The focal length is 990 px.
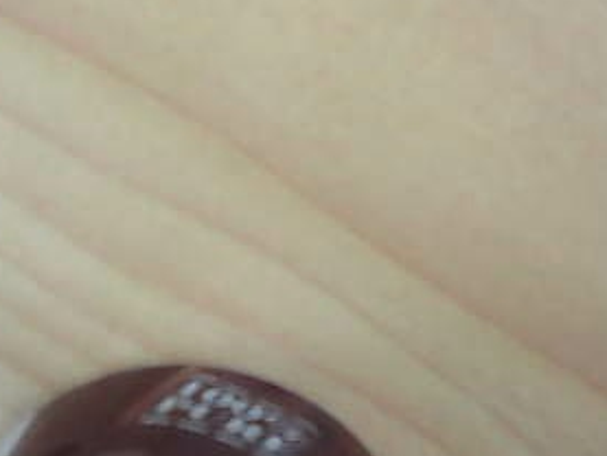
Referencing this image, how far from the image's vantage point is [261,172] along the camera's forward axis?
110mm

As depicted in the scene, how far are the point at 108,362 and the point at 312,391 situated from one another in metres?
0.02

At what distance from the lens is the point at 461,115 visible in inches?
4.28

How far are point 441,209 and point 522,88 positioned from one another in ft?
0.05

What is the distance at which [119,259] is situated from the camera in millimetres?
112

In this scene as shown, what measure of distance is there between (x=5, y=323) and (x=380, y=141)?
0.156 ft

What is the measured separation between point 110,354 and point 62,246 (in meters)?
0.01

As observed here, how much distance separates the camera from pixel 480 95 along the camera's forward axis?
10.8 cm

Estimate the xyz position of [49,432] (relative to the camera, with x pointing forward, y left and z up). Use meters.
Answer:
(0.099, 0.026, -0.021)

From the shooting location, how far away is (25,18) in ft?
0.35

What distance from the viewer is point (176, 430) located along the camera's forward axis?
9.4 cm

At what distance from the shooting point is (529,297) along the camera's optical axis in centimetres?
11.3

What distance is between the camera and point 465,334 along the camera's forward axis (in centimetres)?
11.4

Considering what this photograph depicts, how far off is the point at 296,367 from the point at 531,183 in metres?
0.03

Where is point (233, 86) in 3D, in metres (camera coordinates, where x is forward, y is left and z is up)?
(0.108, 0.008, 0.015)

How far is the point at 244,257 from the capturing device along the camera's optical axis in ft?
0.37

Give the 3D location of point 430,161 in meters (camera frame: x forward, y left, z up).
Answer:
(0.110, -0.014, 0.007)
